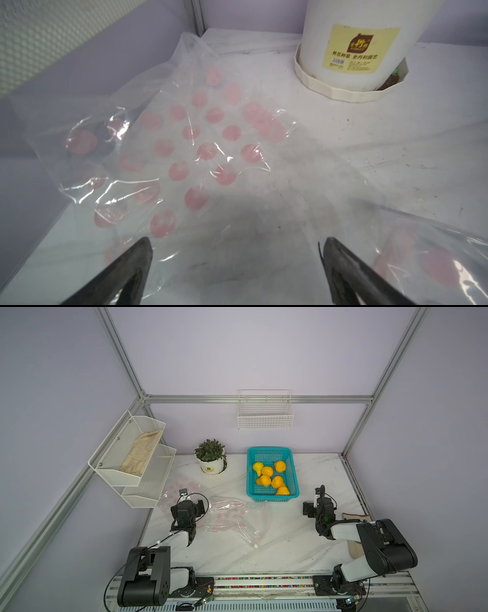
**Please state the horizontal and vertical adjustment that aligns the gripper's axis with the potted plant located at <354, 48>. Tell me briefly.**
Roughly 5.1 in to the right and 3.9 in up.

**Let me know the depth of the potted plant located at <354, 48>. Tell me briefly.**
Maybe 7.7 in.

